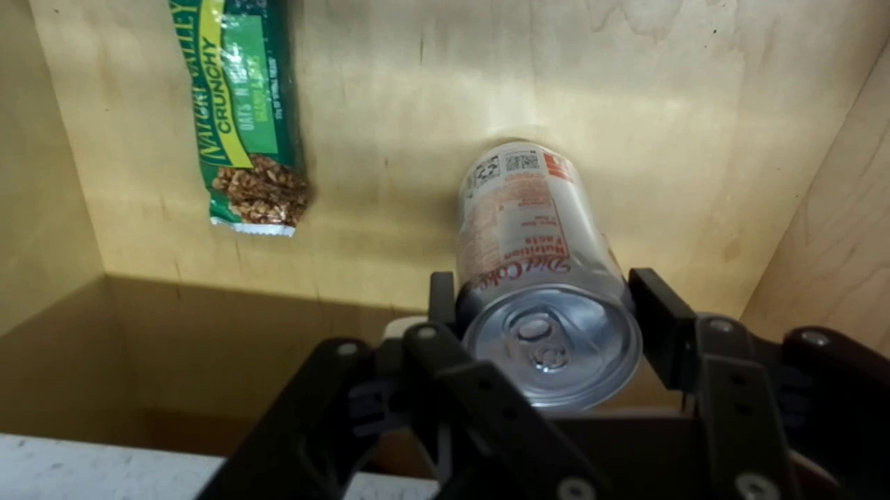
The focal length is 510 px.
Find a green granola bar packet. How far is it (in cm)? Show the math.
Location: (243, 105)
Edge pixels: (194, 122), (297, 109)
Apparent size = sqrt((297 - 194)^2 + (122 - 109)^2) = 104 px
Physical size ≈ 3.8 cm
Depth = focal length * physical size / apparent size = 510 * 3.8 / 104 = 18.6 cm
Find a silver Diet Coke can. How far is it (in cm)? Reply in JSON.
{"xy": [521, 209], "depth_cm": 17.1}
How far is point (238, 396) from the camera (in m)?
0.305
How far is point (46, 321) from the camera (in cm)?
23.1
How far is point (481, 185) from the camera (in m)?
0.198
